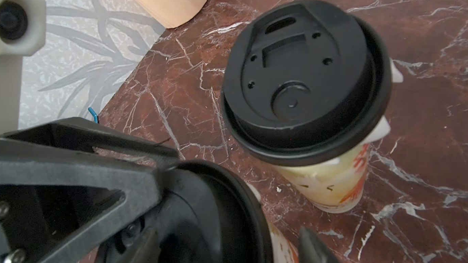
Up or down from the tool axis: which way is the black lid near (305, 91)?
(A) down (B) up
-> B
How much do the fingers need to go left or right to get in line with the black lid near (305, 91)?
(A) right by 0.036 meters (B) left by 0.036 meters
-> A
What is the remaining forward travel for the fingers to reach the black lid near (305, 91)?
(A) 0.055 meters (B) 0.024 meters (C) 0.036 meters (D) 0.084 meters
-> C
